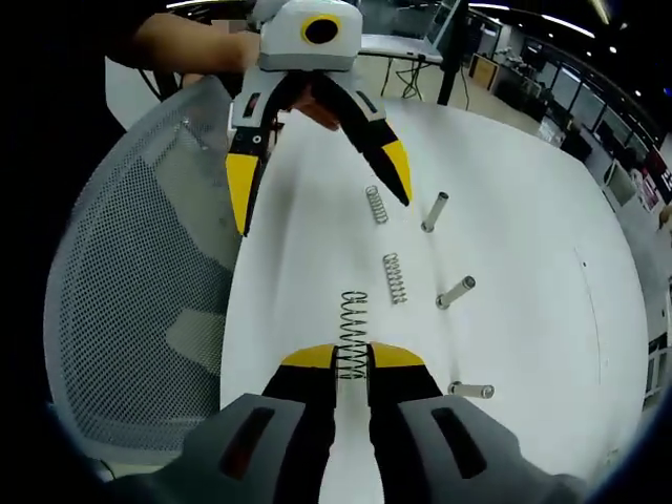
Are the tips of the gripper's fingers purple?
No, the fingertips are yellow.

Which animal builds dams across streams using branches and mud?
The beaver builds dams from branches and mud.

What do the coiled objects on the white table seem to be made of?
Metal wire

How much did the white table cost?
The photo doesn't show the table's price, so I can't tell.

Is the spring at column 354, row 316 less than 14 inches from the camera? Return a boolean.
True

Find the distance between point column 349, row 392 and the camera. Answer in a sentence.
Point column 349, row 392 appears at a camera distance of 6.6 inches.

